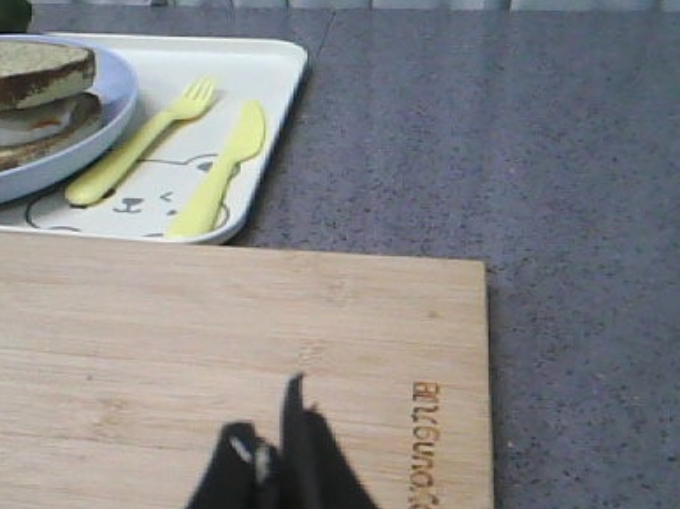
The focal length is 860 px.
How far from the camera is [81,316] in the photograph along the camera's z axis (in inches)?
14.70

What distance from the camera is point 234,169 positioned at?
500 mm

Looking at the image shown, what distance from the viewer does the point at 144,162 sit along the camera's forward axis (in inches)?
20.03

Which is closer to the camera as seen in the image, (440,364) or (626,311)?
(440,364)

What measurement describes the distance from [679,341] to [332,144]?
23.1 cm

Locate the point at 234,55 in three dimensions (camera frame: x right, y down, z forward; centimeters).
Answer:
(-7.8, -14.7, 63.3)

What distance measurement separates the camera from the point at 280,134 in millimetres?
542

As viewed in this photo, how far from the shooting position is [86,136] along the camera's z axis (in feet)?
1.639

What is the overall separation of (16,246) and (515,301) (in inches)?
9.50

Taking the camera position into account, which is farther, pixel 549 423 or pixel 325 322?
pixel 325 322

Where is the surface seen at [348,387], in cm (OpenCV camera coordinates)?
(0.3, 5.2, 33.9)

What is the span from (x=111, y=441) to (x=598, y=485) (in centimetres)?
17.7

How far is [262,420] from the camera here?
0.325 m

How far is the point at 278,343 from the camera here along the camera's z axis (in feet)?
1.181

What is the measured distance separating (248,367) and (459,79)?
1.074ft

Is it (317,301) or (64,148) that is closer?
(317,301)

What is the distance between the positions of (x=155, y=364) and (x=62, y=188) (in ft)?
0.587

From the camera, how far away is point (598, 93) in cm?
58.4

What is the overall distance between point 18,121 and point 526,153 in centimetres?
29.2

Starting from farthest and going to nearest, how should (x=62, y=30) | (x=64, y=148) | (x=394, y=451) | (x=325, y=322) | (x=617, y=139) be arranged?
1. (x=62, y=30)
2. (x=617, y=139)
3. (x=64, y=148)
4. (x=325, y=322)
5. (x=394, y=451)

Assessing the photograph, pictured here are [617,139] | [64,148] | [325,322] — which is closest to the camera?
[325,322]

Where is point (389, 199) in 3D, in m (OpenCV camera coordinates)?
(0.027, -0.031, 0.481)

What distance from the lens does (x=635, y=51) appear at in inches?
25.17
